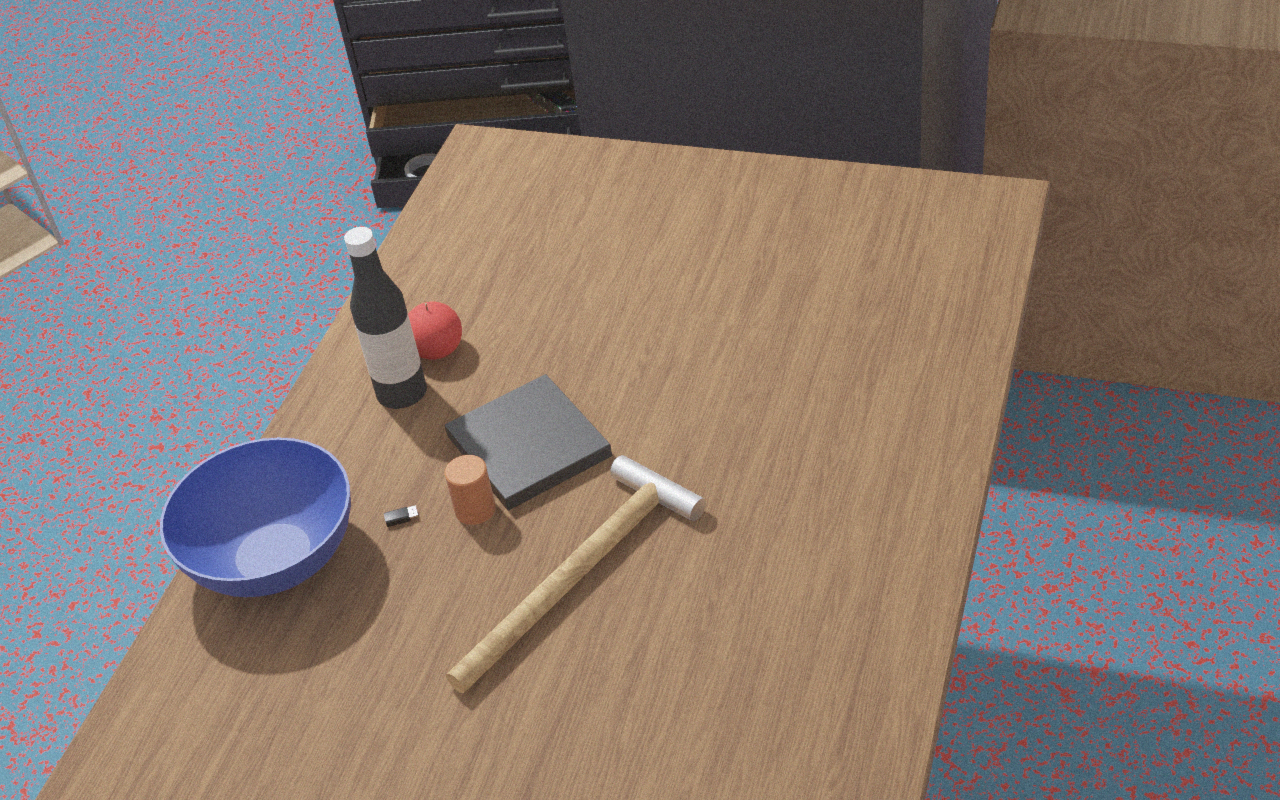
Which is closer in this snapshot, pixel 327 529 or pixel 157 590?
pixel 327 529

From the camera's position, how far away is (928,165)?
2.53 m

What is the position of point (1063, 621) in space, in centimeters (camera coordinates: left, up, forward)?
(-67.0, -35.1, 264.4)

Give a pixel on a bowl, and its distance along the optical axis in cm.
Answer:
(257, 516), 181.2 cm

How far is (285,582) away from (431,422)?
29.7 centimetres

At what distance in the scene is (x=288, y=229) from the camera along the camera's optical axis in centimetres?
358.2

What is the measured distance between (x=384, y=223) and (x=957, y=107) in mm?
1330

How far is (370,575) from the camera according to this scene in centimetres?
174.6

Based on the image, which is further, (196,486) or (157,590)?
(157,590)

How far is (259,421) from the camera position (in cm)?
316.1

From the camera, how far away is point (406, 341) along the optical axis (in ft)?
6.13

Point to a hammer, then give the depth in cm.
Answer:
(579, 564), 169.8 cm

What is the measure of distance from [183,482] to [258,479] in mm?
84

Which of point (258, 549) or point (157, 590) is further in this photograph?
point (157, 590)

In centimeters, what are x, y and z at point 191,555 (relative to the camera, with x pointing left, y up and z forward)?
(47.0, -16.3, 175.0)

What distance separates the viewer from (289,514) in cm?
181.1

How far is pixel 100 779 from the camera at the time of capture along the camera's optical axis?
1.60 metres

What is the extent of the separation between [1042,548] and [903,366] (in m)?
0.98

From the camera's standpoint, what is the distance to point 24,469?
3132 millimetres
